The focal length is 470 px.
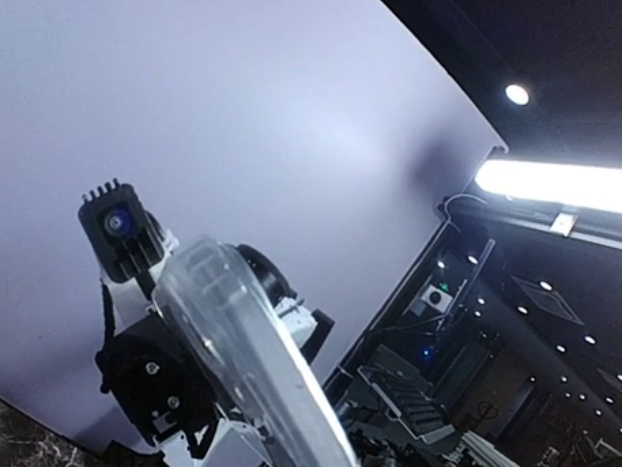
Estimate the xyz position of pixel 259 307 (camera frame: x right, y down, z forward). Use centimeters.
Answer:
(-0.9, 1.3, 8.1)

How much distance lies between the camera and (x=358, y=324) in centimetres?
85.3

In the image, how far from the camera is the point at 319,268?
0.814 metres

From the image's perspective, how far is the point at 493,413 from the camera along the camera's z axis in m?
5.413

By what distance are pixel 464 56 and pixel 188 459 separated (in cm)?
282.1

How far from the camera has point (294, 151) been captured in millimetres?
770

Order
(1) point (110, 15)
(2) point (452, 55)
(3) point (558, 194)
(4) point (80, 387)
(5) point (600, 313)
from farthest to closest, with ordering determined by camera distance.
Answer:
(5) point (600, 313) → (2) point (452, 55) → (4) point (80, 387) → (1) point (110, 15) → (3) point (558, 194)

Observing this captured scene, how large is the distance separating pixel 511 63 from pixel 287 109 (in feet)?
7.452

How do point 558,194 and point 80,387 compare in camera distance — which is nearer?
point 558,194

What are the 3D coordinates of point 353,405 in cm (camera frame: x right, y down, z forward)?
(8.0, 33.4, 86.8)

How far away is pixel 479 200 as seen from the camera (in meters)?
0.785

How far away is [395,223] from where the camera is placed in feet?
2.769

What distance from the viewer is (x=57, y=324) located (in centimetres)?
69.6

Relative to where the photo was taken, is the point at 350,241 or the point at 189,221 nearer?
the point at 189,221

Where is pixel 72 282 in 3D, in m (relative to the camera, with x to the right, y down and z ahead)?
(-0.390, 0.078, 0.695)

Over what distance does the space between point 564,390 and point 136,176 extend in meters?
6.201

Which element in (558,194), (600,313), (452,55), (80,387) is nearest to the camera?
(558,194)

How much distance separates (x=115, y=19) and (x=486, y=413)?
605.5 centimetres

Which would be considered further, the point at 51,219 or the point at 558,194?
the point at 51,219

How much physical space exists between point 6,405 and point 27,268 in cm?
22.8

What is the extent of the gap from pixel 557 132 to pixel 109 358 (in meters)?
3.026

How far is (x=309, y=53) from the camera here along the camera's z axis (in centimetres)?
75.0

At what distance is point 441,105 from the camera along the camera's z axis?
0.833 meters
